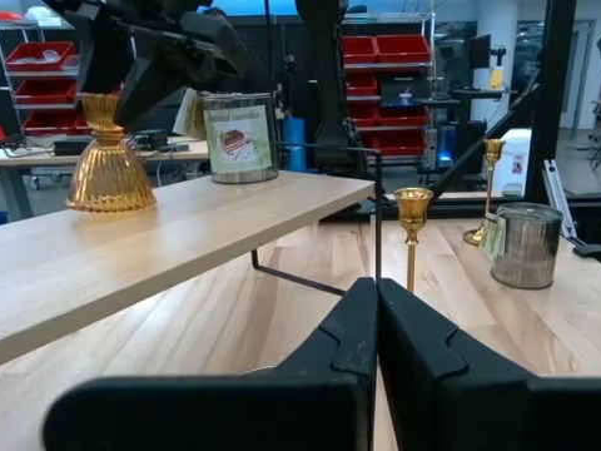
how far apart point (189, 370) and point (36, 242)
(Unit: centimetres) 16.9
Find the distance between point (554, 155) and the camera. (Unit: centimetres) 68.1
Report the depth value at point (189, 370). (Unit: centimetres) 38.4
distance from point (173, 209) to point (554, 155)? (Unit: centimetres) 65.4
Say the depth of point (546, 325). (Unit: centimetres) 40.2
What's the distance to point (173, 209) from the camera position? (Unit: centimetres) 36.5
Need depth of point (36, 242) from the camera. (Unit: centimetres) 30.3
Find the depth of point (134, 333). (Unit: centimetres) 44.9
